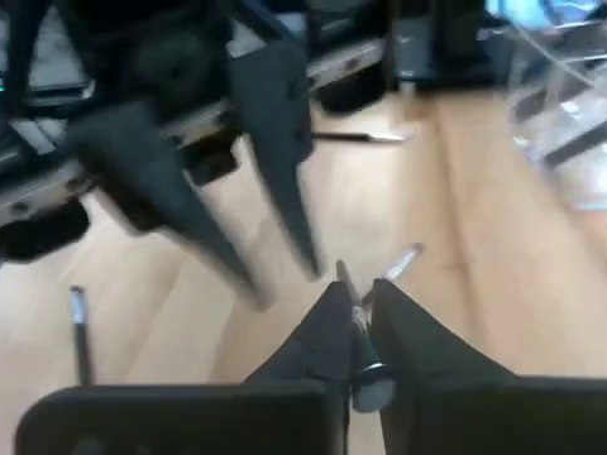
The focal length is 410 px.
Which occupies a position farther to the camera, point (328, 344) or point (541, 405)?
point (328, 344)

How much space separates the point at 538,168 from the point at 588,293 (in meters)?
0.118

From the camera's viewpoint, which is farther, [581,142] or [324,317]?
[581,142]

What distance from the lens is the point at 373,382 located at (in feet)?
0.239

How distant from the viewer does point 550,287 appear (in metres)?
0.217

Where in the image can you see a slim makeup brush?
[362, 331]

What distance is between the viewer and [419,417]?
0.199 ft

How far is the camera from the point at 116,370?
22.0 cm

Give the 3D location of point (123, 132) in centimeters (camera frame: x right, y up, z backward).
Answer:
(-5.8, 3.1, -13.3)

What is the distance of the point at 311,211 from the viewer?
0.297 metres

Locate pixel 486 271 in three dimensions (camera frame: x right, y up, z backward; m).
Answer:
(0.106, -0.025, -0.232)

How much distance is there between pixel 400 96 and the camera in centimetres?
41.1

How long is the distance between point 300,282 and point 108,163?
13.9cm

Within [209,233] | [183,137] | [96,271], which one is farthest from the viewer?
[96,271]

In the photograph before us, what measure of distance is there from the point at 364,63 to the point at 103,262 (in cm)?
22.1

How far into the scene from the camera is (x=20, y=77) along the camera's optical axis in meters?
0.142

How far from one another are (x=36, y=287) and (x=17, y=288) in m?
0.014

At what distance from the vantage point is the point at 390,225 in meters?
0.273
